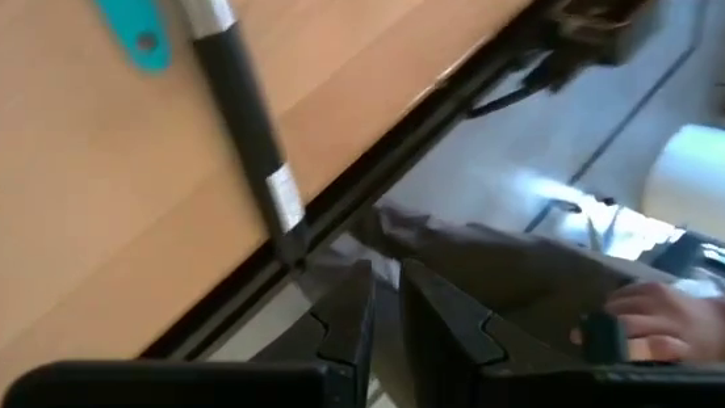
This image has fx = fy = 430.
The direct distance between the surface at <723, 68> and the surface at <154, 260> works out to three hundred seventy-five centimetres.
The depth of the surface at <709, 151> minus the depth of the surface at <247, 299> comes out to two hundred forty-four centimetres.
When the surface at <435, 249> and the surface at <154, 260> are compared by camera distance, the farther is the surface at <435, 249>.
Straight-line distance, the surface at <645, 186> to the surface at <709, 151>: thirty-nine centimetres.
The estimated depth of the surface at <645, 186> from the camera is two hundred ninety-one centimetres.
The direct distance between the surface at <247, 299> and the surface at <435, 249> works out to eighty-seven centimetres.
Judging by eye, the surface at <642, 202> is two hundred ninety-six centimetres from the camera.
